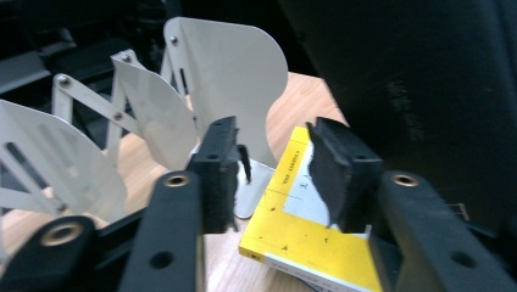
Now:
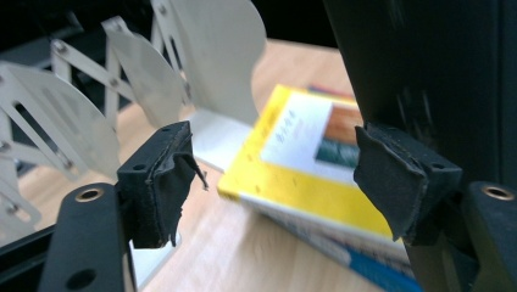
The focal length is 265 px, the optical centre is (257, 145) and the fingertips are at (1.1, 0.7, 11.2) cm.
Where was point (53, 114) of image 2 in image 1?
[50, 155]
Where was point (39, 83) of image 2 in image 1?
[39, 123]
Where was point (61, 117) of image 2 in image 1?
[60, 158]
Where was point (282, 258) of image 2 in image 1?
out of view
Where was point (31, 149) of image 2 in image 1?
[20, 192]
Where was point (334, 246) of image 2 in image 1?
out of view
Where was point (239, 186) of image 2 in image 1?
[263, 244]
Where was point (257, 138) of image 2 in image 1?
[279, 185]
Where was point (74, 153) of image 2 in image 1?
[70, 195]
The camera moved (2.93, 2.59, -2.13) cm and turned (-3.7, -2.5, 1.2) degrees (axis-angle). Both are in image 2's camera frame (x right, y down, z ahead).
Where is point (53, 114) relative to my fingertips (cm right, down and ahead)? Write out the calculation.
Same point in image 1: (50, 155)
Lens distortion: small
Corrected for the turn = (50, 155) rotated by (3.7, 2.5, -1.2) degrees = (68, 142)
Shift in y = 142 - 114 = 28 px
Pixels from centre = 142 - 145 = -3 px
Depth = (focal length × move down - pixels from centre × move ahead) / shift = (265 × 2.59 - (-3) × (-2.13)) / 28 = (686.35 - 6.39) / 28 = 679.96 / 28 = 24.3 cm
Right of the camera ≈ -19.0 cm
Down from the camera ≈ -2.8 cm
From the fingertips = (right, down, depth) - fingertips = (-19.0, -2.8, 24.3) - (1.1, 0.7, 11.2) = (-20.1, -3.5, 13.1) cm
Would closing now pinch that exact spot? no
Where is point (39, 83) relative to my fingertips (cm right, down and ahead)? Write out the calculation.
Same point in image 1: (39, 123)
Lens distortion: small
Corrected for the turn = (39, 123) rotated by (3.7, 2.5, -1.2) degrees = (56, 111)
Shift in y = 111 - 83 = 28 px
Pixels from centre = 111 - 145 = -34 px
Depth = (focal length × move down - pixels from centre × move ahead) / shift = (265 × 2.59 - (-34) × (-2.13)) / 28 = (686.35 - 72.42) / 28 = 613.93 / 28 = 21.9 cm
Right of the camera ≈ -18.2 cm
Down from the camera ≈ -5.2 cm
From the fingertips = (right, down, depth) - fingertips = (-18.2, -5.2, 21.9) - (1.1, 0.7, 11.2) = (-19.3, -5.9, 10.7) cm
Would closing now pinch that exact spot? no
